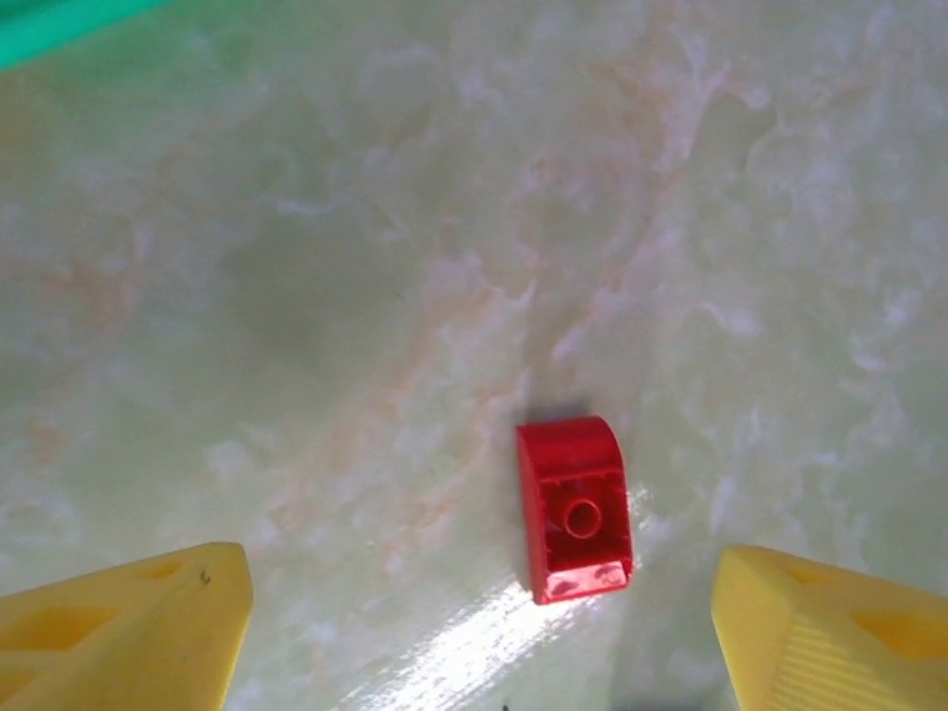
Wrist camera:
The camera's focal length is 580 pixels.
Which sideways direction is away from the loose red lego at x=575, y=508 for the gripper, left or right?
left
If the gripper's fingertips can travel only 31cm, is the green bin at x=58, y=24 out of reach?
no
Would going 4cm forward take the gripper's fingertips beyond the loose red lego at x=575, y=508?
no
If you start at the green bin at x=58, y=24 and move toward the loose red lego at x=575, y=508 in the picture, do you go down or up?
down
